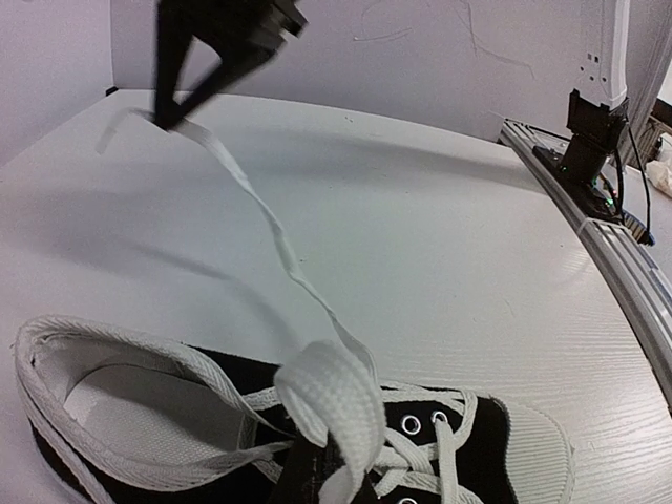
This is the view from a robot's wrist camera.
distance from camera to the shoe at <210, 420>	0.127m
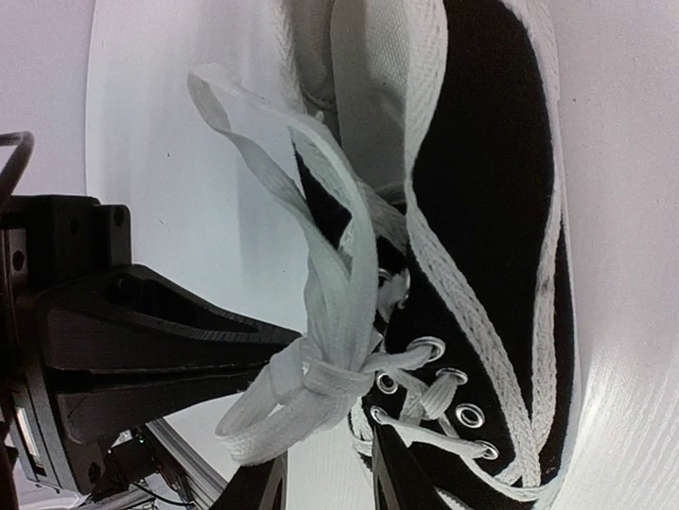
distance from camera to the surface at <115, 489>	0.365m
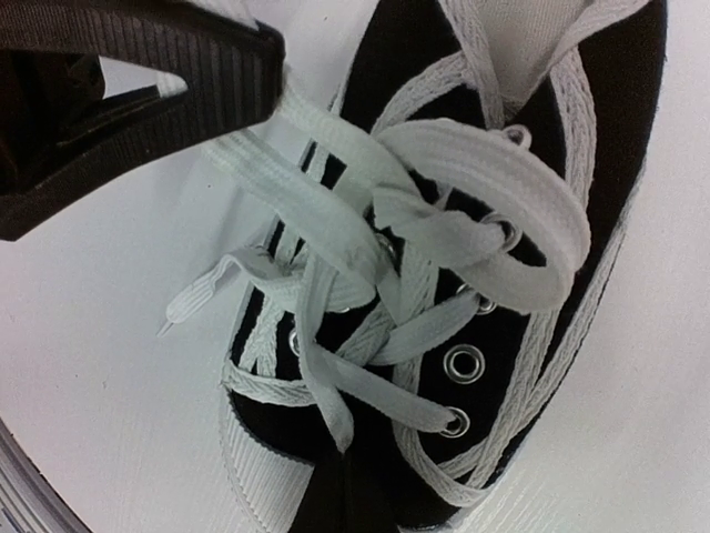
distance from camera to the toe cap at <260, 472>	0.102m
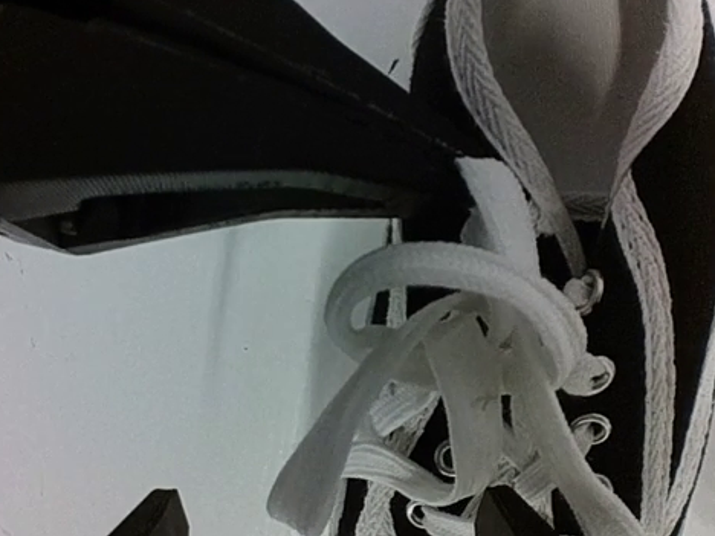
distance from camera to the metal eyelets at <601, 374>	0.085m
